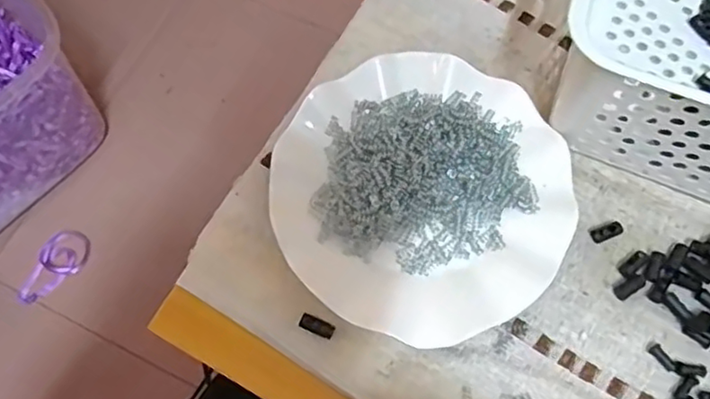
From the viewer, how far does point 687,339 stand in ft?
1.205

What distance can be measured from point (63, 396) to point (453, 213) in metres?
0.694

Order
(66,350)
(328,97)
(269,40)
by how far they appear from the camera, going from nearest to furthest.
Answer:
(328,97), (66,350), (269,40)

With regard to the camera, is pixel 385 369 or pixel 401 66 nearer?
pixel 385 369

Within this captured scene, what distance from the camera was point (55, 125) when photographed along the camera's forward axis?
2.837 feet

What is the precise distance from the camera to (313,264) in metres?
0.367

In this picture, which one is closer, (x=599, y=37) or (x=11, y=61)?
(x=599, y=37)

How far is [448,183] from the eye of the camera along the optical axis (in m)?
0.387

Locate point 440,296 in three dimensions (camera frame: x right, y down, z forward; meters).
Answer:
(0.051, 0.058, 0.367)

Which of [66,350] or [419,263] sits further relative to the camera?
[66,350]

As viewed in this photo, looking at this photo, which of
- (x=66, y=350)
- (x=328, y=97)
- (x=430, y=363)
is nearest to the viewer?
(x=430, y=363)

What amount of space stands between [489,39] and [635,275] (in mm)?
190

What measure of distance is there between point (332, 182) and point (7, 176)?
635 millimetres

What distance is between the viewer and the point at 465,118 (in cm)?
39.9

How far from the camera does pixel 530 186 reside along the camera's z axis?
0.387 meters

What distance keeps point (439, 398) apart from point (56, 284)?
2.325 ft

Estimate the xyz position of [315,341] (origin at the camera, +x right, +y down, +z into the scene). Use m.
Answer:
(-0.024, 0.085, 0.368)

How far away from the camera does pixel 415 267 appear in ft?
1.248

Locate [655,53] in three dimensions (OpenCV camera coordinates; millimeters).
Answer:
(213, -103, 435)

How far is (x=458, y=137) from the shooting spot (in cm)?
39.5

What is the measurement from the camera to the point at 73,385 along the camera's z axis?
33.20 inches

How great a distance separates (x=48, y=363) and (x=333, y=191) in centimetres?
65.8

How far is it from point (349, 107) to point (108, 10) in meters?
0.771
